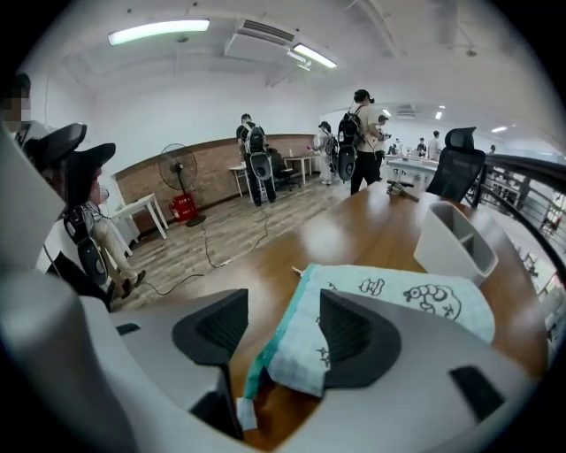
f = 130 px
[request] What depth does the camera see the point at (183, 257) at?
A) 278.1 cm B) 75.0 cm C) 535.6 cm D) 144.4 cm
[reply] D) 144.4 cm
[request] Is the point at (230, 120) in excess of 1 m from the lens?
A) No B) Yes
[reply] B) Yes
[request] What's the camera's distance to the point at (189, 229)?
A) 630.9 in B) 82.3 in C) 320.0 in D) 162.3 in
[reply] B) 82.3 in
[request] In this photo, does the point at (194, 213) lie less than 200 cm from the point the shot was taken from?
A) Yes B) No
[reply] B) No
